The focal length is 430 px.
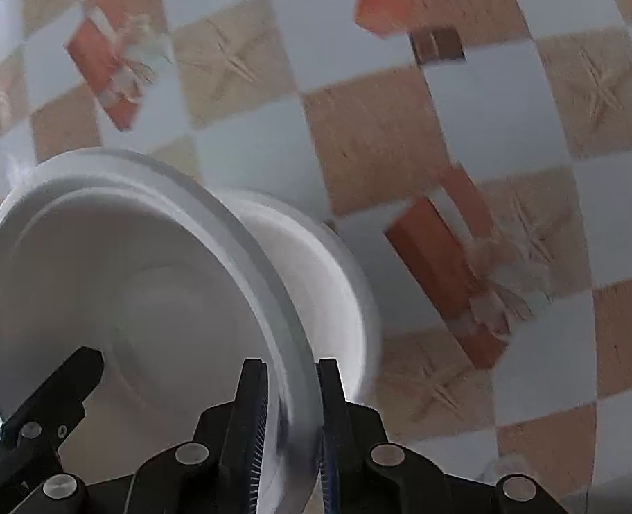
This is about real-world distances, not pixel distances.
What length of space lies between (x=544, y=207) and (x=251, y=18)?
0.180 metres

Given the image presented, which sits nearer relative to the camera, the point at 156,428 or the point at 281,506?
the point at 281,506

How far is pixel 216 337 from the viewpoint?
6.04 inches

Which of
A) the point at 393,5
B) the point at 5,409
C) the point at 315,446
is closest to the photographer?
the point at 315,446

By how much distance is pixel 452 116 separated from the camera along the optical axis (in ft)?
0.627

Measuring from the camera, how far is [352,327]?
17.0cm

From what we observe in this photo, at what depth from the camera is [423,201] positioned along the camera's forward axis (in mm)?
201

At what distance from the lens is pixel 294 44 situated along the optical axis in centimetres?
20.2

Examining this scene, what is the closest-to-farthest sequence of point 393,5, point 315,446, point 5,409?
point 315,446 → point 5,409 → point 393,5

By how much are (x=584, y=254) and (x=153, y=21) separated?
0.272 metres

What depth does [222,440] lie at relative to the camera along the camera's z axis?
3.24 inches

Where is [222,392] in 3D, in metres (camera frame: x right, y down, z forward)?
(-0.035, 0.052, 0.156)

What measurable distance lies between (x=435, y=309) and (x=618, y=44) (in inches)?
6.93

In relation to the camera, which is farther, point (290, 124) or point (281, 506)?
point (290, 124)

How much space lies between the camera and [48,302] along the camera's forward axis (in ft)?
0.475

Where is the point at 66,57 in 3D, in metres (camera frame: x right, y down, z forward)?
(-0.168, -0.138, 0.233)

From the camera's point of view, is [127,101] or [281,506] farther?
[127,101]

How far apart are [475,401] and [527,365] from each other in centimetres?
3.3

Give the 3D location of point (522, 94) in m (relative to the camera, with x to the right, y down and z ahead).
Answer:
(0.102, -0.079, 0.181)

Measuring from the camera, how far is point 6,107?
0.251 meters

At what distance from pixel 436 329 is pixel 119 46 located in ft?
0.813

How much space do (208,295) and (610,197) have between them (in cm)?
19.5

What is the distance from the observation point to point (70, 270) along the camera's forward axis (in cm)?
14.5
